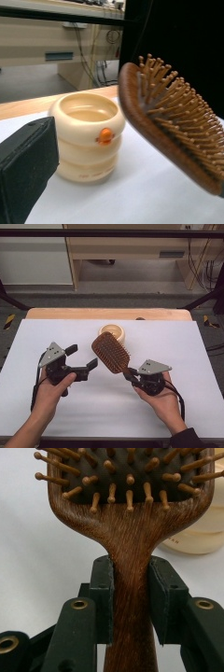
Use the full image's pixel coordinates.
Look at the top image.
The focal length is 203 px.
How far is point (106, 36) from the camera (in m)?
1.620
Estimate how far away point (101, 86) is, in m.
1.833
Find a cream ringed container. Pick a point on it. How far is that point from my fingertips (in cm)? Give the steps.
Where the fingertips would meet: at (147, 123), depth ≈ 11.2 cm
Cream ringed container: at (88, 135), depth ≈ 23.3 cm
Ahead = object depth - fingertip depth = 23.3 - 11.2 = 12.1 cm
Right of the fingertips ≈ -5.7 cm
Down from the fingertips ≈ 2.1 cm
Straight-line distance = √(ahead² + right² + down²) = √(12.1² + (-5.7)² + 2.1²) = 13.5 cm
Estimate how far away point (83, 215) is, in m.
0.240
